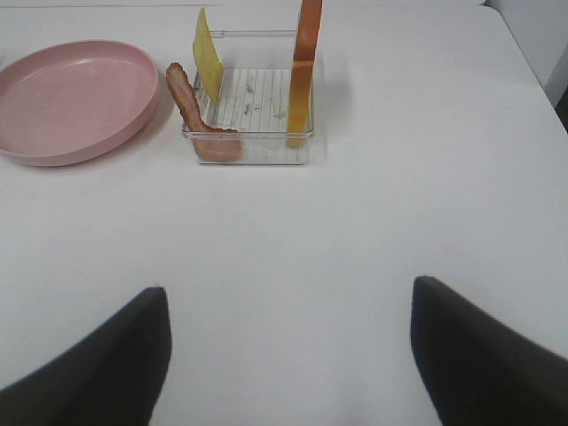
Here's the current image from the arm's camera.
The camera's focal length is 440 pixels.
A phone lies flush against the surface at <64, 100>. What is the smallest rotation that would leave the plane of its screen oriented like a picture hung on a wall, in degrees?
89 degrees.
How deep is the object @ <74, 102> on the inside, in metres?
0.023m.
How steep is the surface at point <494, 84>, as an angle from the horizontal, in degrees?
0 degrees.
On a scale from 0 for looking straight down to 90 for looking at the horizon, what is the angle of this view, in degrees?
37 degrees.
